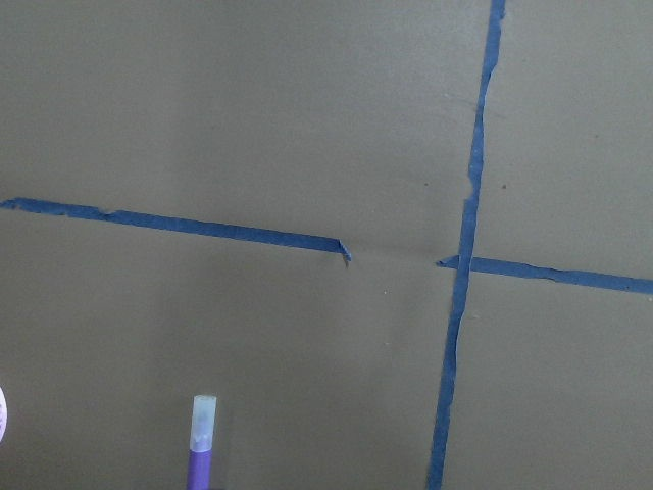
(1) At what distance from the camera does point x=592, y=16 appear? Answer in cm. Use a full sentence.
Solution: Seen from the camera, point x=592, y=16 lies at a depth of 33.8 cm.
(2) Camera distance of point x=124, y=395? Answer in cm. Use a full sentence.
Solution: Point x=124, y=395 appears at a camera distance of 34.4 cm.
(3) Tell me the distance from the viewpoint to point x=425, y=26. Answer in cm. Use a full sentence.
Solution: Point x=425, y=26 appears at a camera distance of 34.4 cm.
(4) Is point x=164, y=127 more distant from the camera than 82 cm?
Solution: No.
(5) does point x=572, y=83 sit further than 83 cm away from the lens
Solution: No.
